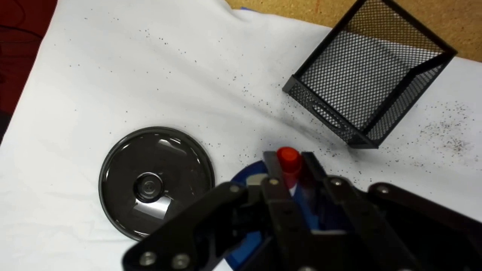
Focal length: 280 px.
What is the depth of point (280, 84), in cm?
29.7
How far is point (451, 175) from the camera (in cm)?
29.2
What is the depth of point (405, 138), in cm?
29.5
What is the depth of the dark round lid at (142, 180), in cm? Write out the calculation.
Physical size ≈ 11.7 cm
Opposite edges: (103, 210), (196, 142)
Size in pixels = √((196 - 103)² + (210 - 142)²) = 115 px
Distance = focal length · physical size / size in pixels = 280 · 11.7 / 115 = 28.5 cm
